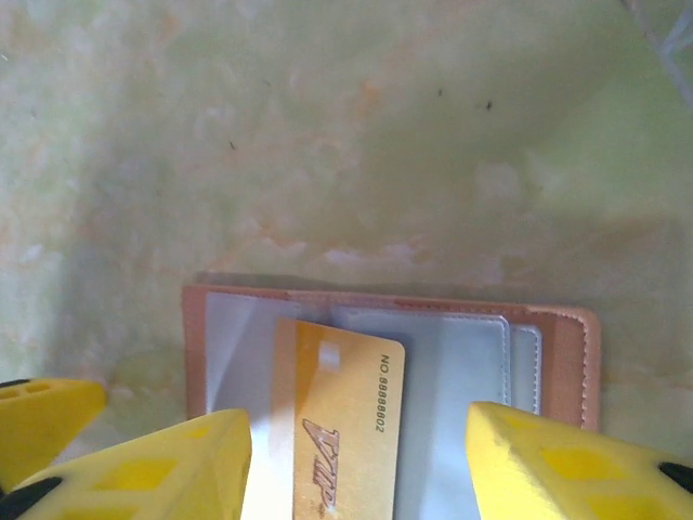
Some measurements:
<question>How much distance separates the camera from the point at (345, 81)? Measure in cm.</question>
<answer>15.4 cm</answer>
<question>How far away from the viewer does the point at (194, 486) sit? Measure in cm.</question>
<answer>6.4 cm</answer>
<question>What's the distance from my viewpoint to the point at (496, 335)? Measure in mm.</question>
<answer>126 mm</answer>
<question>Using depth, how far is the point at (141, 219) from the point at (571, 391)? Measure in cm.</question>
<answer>20.2 cm</answer>
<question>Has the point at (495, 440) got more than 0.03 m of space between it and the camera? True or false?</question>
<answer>true</answer>
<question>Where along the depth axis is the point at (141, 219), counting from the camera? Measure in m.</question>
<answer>0.214 m</answer>
